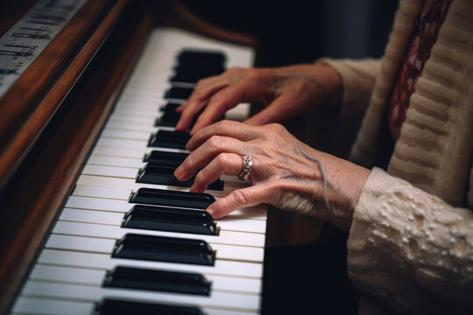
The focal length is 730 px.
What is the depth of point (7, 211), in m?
0.46
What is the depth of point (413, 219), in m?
0.49
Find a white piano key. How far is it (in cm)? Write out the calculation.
Pixel: (100, 275)
Edge pixels: (31, 271), (259, 285)
Apparent size = sqrt((259 - 31)^2 + (285 - 271)^2) = 228 px
True size ≈ 14.2 cm
Depth = focal length * true size / apparent size = 730 * 14.2 / 228 = 45.5 cm
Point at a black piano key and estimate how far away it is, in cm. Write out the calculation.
Pixel: (157, 281)
Edge pixels: (105, 276), (209, 285)
Apparent size = sqrt((209 - 105)^2 + (285 - 276)^2) = 104 px
True size ≈ 6.4 cm
Depth = focal length * true size / apparent size = 730 * 6.4 / 104 = 44.9 cm
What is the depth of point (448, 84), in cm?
53.2
